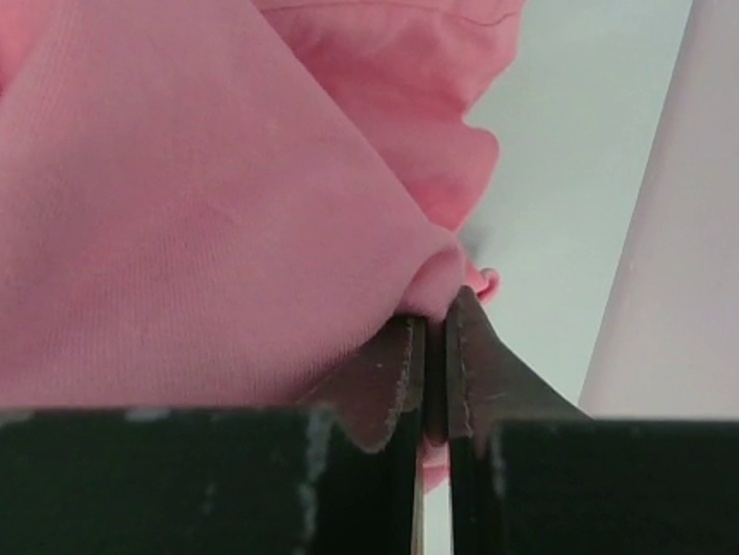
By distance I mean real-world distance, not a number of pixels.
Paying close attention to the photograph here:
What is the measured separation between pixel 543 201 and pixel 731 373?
0.12 m

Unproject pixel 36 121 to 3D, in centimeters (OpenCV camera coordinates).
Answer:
(-5.5, -2.6, 11.5)

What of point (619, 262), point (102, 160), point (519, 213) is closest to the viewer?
point (102, 160)

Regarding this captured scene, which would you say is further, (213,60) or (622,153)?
(622,153)

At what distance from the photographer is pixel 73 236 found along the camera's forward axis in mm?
125

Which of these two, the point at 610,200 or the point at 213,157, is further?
the point at 610,200

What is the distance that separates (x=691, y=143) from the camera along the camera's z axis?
0.28m

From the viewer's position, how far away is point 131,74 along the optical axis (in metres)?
0.12

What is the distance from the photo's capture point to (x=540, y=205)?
0.28 metres

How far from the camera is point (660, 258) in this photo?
12.26 inches

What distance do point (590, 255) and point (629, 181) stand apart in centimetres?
4.0

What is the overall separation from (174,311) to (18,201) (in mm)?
32

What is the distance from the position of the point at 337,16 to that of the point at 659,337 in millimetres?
244

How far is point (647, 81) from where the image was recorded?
0.908 feet

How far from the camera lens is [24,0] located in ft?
0.37

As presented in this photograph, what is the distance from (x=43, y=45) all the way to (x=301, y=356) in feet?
0.22

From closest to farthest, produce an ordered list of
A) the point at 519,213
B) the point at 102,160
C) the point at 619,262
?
the point at 102,160, the point at 519,213, the point at 619,262

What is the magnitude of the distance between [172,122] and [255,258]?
2.9cm

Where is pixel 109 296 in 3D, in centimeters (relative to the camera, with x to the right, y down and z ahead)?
(-4.7, 0.3, 12.8)

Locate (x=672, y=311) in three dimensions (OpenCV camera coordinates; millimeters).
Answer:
(146, 17, 313)

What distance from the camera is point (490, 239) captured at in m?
0.27

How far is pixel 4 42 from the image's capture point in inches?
4.61

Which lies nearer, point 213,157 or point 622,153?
point 213,157
